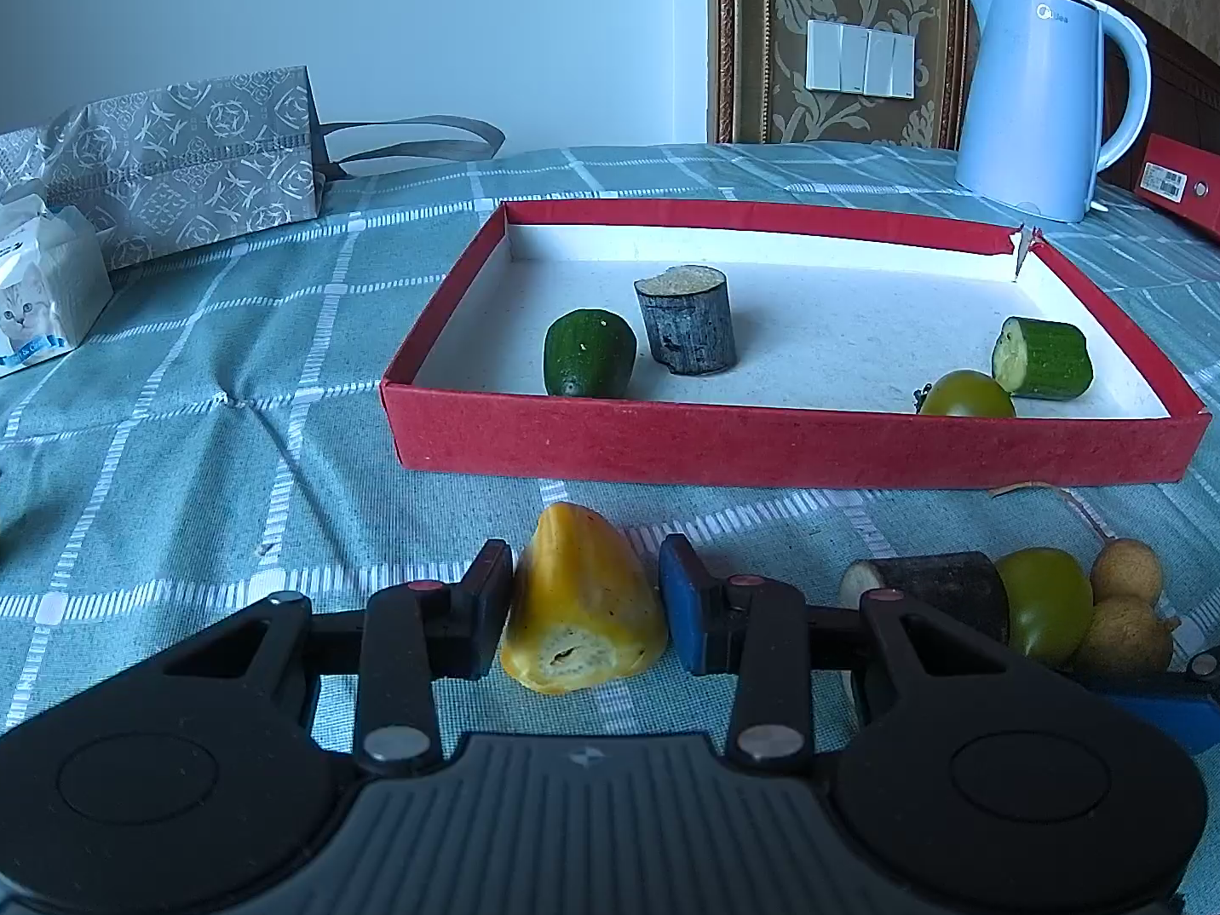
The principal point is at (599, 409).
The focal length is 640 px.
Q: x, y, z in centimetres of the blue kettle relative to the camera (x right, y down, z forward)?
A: (42.1, -28.2, 43.5)
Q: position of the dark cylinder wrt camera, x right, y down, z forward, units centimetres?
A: (3.8, -2.7, 23.7)
